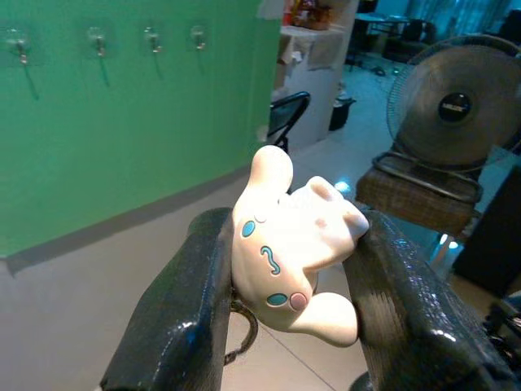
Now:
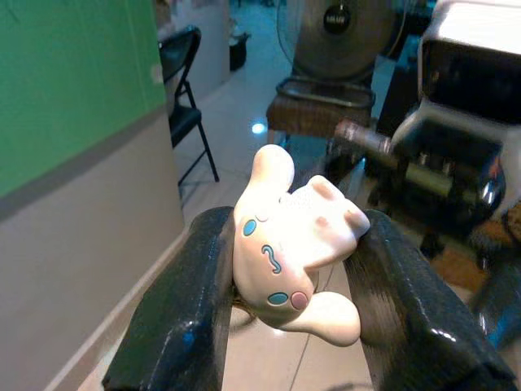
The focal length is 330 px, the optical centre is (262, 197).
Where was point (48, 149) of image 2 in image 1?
[152, 185]
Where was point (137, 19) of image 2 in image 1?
[259, 84]
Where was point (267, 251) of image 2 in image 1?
moved
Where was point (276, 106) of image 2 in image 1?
[368, 179]
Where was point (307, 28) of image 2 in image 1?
[418, 109]
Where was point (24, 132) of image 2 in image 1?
[138, 168]
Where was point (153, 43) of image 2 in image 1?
[267, 108]
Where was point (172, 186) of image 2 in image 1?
hidden
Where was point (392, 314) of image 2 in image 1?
on the gripper
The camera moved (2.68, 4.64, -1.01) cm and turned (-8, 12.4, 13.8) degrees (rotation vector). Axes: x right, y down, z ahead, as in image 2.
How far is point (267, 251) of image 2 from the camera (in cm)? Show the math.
Same point in image 1: it moved, so can't triangulate
Estimated depth ≈ 7.7 cm
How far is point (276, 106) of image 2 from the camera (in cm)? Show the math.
Same point in image 1: (368, 179)
Lens distortion: small
Corrected for the turn = (368, 179) rotated by (8, -12.4, -13.8) degrees = (283, 118)
Disparity in y = 118 - 106 = 12 px
Pixels from centre = 118 - 197 = -79 px
Depth = (focal length * move down - pixels from centre * move ahead) / disparity = (330 * 4.64 - (-79) * (-1.01)) / 12 = (1531.2 - 79.79) / 12 = 1451.41 / 12 = 121.0 cm
